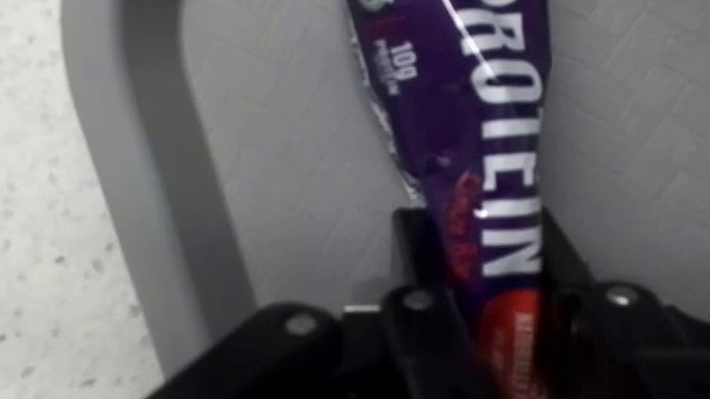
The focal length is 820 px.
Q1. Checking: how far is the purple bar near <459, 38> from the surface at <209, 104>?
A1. 0.061 metres

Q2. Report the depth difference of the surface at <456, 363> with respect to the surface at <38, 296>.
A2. -0.079 metres

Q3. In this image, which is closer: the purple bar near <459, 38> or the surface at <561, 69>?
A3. the purple bar near <459, 38>

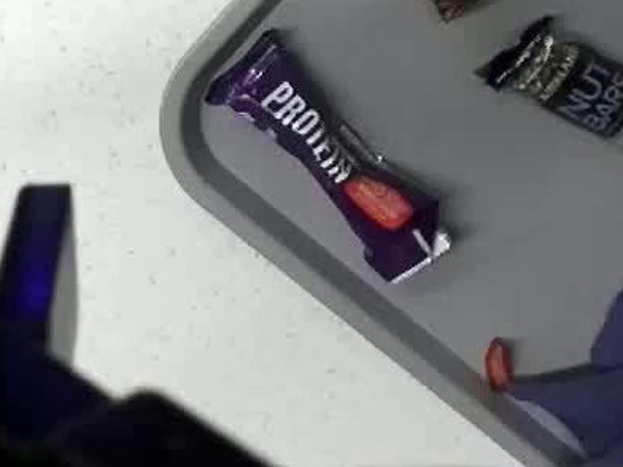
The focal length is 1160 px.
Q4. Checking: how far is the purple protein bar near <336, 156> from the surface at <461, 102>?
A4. 0.074 metres

